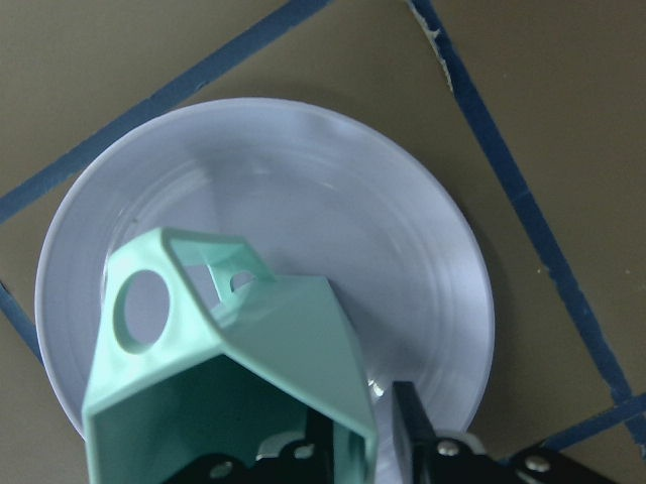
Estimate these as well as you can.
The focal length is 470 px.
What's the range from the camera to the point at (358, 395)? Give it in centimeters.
12.8 centimeters

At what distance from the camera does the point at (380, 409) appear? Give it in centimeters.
23.0 centimeters

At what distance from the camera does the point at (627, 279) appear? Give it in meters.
0.215 meters

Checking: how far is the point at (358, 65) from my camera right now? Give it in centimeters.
20.1 centimeters

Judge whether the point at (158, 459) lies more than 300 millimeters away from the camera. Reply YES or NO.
NO

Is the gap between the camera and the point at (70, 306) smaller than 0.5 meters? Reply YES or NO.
YES

